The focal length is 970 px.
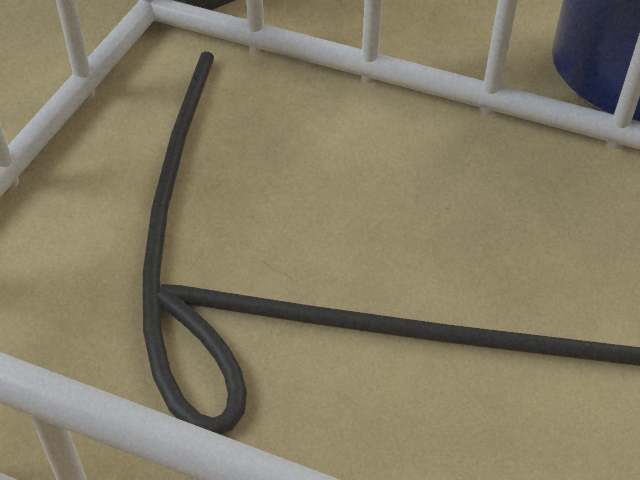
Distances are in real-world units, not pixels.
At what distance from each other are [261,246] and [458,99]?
0.097m

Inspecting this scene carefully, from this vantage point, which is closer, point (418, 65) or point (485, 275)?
point (485, 275)

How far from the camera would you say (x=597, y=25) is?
33.5cm

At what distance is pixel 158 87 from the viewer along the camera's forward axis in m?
0.366

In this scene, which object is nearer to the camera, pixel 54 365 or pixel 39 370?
pixel 39 370

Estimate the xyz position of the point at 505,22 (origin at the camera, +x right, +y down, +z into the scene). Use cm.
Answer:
(6.2, -7.3, 32.7)

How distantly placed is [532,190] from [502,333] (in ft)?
0.220

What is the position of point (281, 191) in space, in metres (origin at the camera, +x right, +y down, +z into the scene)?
(-0.013, -0.017, 0.331)

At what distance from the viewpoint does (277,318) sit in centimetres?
29.5

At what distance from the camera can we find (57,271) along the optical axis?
0.307 metres

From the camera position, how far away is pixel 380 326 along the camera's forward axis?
0.288m

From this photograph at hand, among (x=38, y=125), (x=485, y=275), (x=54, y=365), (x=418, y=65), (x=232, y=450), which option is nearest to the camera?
(x=232, y=450)

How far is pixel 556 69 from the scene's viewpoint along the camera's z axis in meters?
0.369

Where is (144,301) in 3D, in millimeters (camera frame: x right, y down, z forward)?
(-53, 19, 294)

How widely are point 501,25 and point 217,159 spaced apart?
4.24 inches

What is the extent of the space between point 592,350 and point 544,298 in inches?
1.00

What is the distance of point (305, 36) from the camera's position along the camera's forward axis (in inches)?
14.57

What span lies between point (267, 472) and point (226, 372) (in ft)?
0.328

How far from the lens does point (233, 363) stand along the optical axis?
0.278 meters

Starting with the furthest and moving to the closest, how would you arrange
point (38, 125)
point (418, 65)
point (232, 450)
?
1. point (418, 65)
2. point (38, 125)
3. point (232, 450)

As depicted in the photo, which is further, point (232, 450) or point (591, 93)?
point (591, 93)

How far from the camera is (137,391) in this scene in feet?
0.912

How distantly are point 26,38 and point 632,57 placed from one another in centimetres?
23.0
